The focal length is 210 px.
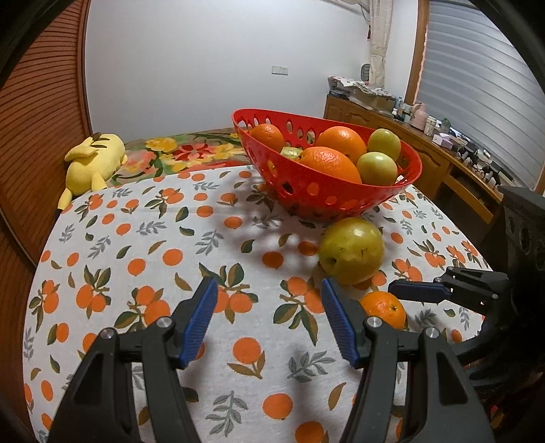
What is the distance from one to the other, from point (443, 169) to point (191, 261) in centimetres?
149.4

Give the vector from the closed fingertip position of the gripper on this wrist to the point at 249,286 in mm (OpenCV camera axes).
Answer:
(-19, 18, 50)

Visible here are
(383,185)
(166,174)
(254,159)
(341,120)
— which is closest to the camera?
(254,159)

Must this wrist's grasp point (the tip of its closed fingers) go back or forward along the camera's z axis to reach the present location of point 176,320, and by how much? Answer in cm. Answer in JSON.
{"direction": "back", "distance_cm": 5.4}

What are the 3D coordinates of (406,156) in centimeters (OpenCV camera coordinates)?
(19.3, -9.9, 24.0)

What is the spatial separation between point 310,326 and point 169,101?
2.094 m

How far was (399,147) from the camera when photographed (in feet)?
0.771

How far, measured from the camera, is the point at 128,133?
155.8cm

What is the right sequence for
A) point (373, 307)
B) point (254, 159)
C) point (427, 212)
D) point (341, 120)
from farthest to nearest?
point (341, 120) → point (427, 212) → point (254, 159) → point (373, 307)

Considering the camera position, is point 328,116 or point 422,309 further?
point 328,116

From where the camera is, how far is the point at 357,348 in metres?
0.067

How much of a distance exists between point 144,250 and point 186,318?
0.491 feet

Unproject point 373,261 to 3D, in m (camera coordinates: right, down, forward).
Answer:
(0.084, 0.029, 0.156)

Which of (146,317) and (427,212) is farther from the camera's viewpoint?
(427,212)

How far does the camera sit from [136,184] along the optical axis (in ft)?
0.904

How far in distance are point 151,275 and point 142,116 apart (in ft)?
6.742

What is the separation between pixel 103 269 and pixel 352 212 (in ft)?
0.898

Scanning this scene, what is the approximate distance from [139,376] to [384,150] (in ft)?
1.163

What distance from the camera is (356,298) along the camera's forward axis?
7.05 inches

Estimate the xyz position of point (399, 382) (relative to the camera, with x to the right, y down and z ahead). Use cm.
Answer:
(10.9, 13.2, 11.4)

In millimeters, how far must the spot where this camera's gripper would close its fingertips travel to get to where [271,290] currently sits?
53

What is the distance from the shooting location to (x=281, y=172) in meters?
0.179

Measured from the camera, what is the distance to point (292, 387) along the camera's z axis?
11.7cm

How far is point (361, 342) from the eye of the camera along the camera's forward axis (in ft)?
0.224

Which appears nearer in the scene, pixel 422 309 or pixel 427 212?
pixel 422 309

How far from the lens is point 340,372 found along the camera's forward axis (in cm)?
12.6

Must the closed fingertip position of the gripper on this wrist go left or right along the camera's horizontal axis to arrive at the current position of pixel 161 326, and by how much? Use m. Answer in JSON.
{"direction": "left", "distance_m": 0.045}
